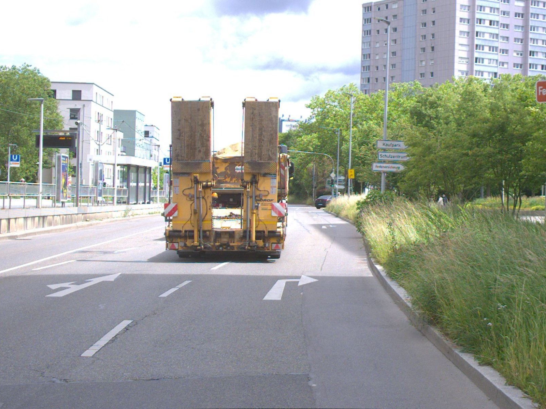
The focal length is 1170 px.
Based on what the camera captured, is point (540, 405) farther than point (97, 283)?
No

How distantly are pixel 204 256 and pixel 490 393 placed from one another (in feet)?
57.9

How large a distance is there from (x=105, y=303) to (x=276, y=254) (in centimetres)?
1034

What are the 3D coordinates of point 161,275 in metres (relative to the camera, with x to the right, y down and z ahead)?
(-1.99, 1.27, 20.88)

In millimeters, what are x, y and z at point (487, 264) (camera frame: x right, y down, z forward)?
(1993, 558, 10888)

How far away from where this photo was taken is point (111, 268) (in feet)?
74.8

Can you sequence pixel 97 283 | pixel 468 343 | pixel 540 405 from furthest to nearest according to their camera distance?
1. pixel 97 283
2. pixel 468 343
3. pixel 540 405

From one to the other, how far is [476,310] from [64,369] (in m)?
3.66

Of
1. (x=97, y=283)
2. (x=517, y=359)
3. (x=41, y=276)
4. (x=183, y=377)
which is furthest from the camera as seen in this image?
(x=41, y=276)

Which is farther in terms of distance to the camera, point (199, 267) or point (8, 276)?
point (199, 267)

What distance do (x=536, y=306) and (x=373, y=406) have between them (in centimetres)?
203

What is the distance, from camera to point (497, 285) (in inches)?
419

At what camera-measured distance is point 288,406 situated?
842 centimetres

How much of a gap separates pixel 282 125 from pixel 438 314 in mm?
12407

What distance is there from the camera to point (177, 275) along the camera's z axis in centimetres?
2105

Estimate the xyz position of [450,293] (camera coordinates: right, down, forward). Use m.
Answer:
(1.83, 0.91, 12.09)

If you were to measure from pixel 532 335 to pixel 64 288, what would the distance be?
1047cm

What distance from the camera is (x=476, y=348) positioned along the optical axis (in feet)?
33.6

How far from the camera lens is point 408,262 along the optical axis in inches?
741

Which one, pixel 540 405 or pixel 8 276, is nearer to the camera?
pixel 540 405

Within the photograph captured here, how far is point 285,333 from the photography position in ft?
41.8

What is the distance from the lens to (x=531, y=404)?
792cm

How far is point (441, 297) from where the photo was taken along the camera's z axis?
479 inches
